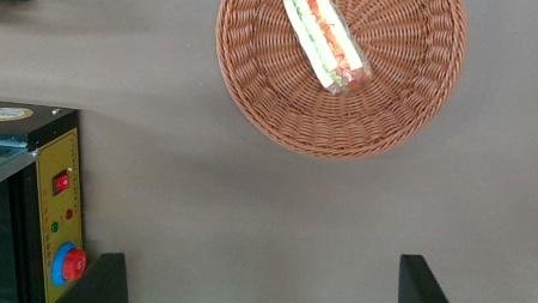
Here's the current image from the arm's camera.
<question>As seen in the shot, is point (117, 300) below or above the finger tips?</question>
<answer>below</answer>
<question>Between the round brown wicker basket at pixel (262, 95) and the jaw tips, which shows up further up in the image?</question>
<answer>the round brown wicker basket at pixel (262, 95)</answer>
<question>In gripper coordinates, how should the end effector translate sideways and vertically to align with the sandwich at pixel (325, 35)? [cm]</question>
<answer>4.1cm to the right, then 7.8cm up</answer>
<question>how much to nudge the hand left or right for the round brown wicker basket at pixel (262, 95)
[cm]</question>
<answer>3.5cm to the left</answer>
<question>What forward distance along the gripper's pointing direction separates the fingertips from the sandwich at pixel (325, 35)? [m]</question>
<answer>0.358m</answer>
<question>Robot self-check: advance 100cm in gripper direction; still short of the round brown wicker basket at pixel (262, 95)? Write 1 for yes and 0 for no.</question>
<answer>0</answer>
